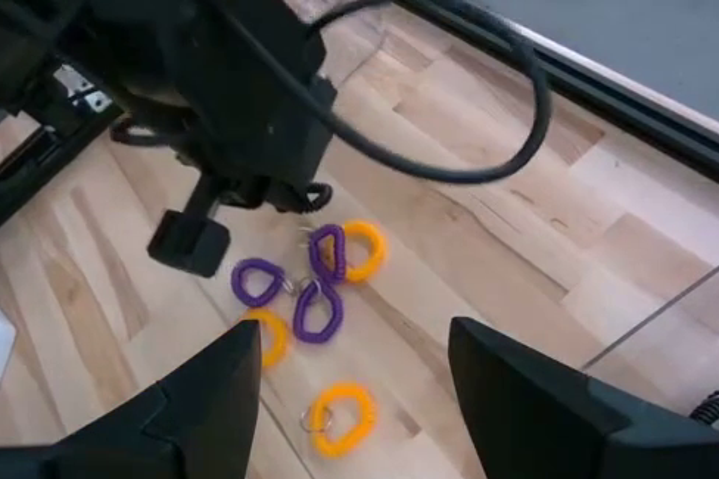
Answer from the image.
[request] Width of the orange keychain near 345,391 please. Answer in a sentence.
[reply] Measured across, the orange keychain near 345,391 comes to 0.056 metres.
